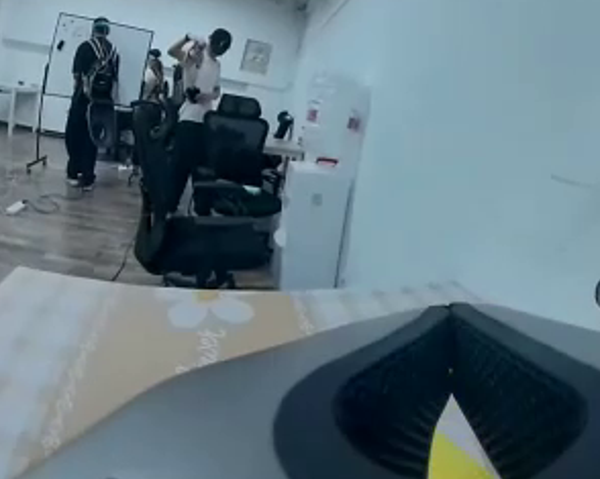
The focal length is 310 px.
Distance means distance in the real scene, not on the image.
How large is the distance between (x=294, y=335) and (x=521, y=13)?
79.2cm

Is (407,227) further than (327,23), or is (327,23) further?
(327,23)

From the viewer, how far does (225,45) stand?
227.4 centimetres

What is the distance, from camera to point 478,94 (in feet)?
1.96

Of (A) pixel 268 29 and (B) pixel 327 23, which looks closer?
(B) pixel 327 23

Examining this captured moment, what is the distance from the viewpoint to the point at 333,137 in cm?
138.5

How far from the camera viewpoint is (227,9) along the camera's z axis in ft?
11.37

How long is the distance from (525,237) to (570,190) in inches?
5.41

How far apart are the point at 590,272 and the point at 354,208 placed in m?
1.11

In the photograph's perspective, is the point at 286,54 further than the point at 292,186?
Yes

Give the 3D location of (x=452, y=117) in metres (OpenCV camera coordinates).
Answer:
(0.390, -0.322, 0.709)

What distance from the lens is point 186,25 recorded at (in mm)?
3453

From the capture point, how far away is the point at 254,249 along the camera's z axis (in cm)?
143.6

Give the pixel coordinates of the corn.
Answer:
(464, 469)

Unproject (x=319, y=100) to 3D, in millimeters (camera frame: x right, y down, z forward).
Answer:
(56, -612, 1328)

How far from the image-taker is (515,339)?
7.3 centimetres

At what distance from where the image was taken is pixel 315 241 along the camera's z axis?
5.011 feet

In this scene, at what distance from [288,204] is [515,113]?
1.09m
